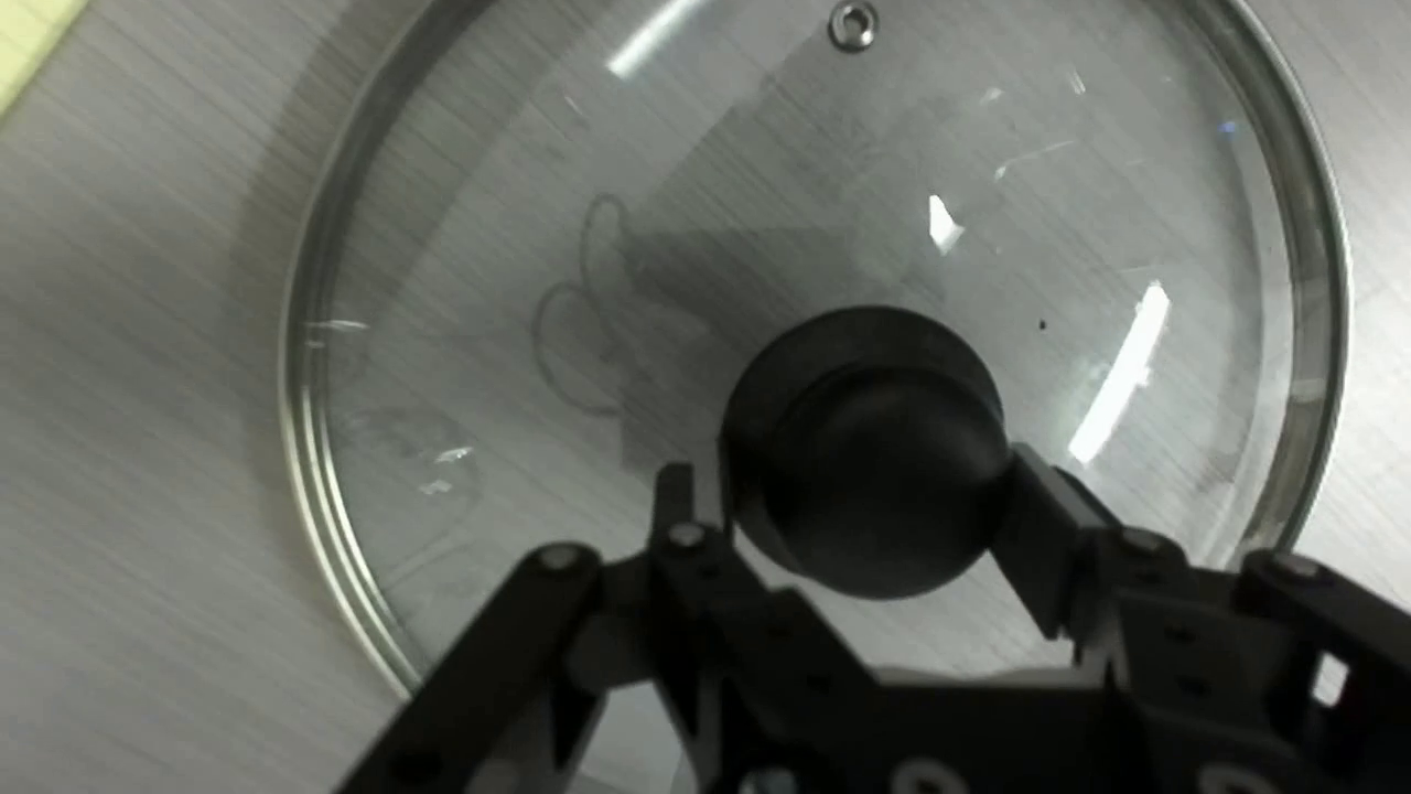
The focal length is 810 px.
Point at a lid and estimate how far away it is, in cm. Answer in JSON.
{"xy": [639, 178], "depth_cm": 18.6}
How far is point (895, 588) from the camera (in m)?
0.157
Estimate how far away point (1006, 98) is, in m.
0.187
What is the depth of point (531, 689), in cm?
9.2
